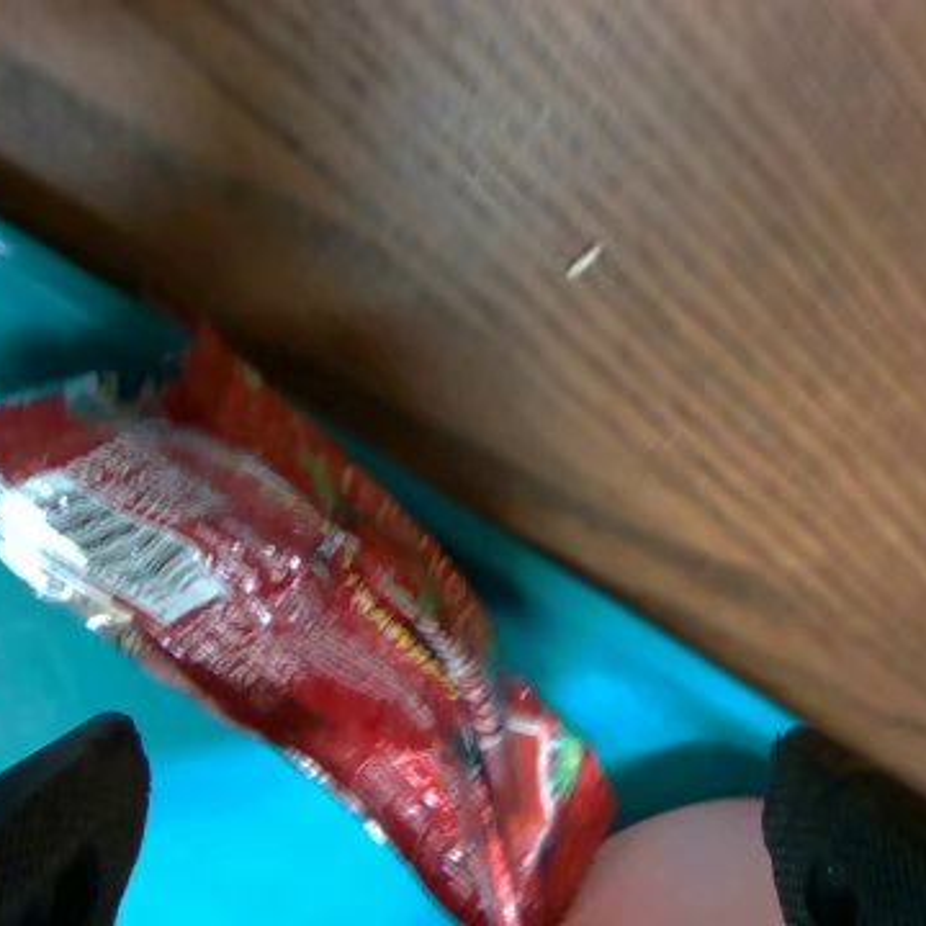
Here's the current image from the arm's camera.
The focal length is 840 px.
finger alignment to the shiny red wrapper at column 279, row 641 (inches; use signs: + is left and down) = 0.9, -0.1
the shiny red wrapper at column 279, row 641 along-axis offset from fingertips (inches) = 0.7
